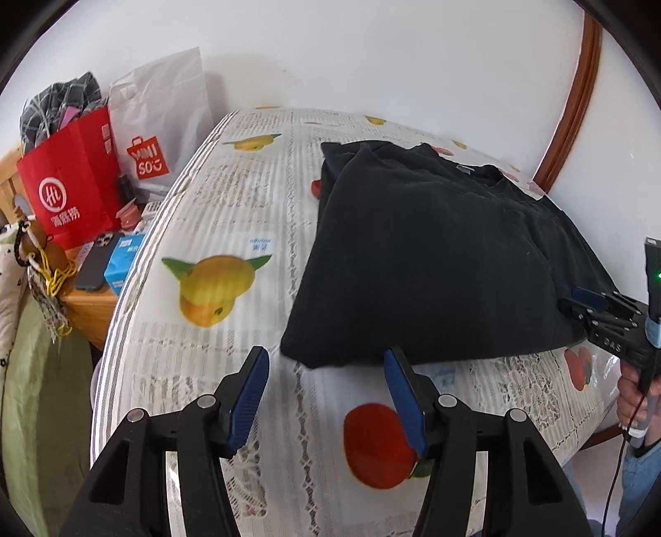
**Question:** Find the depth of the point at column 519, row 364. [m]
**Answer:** roughly 0.163 meters

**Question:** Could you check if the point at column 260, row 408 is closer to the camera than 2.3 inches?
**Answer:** nope

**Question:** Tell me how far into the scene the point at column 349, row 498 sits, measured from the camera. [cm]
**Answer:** roughly 9.8 centimeters

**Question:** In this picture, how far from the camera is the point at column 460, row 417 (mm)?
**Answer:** roughly 65 millimeters

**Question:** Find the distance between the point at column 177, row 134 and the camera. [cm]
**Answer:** roughly 36.9 centimeters

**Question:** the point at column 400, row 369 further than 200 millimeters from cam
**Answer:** nope

